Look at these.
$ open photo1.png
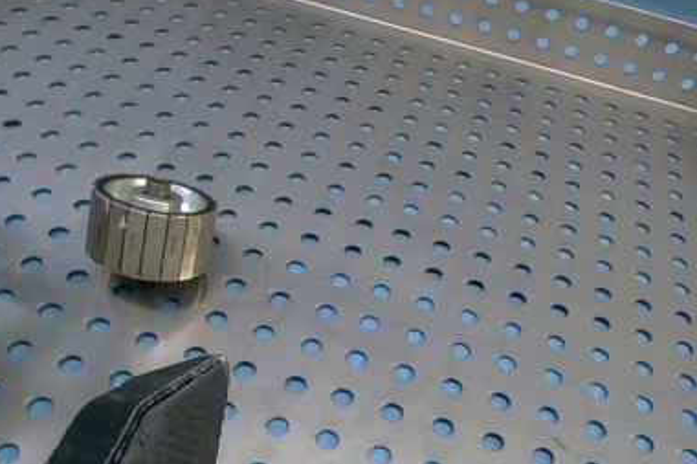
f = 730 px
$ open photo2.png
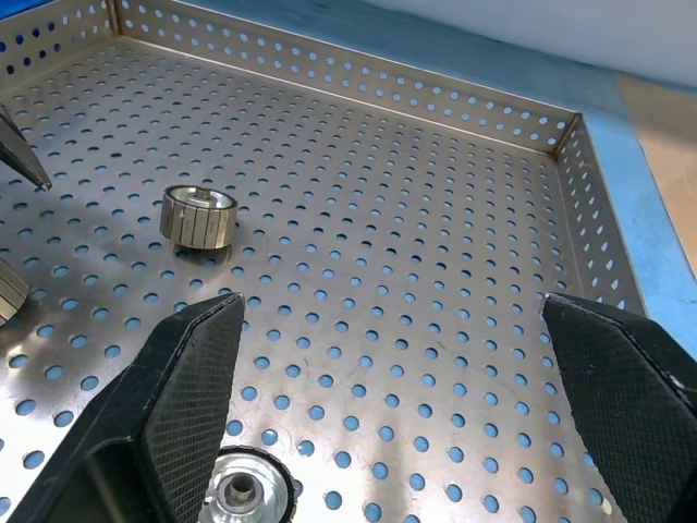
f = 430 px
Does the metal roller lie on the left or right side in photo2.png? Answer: left
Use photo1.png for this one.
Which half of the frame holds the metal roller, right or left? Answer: left
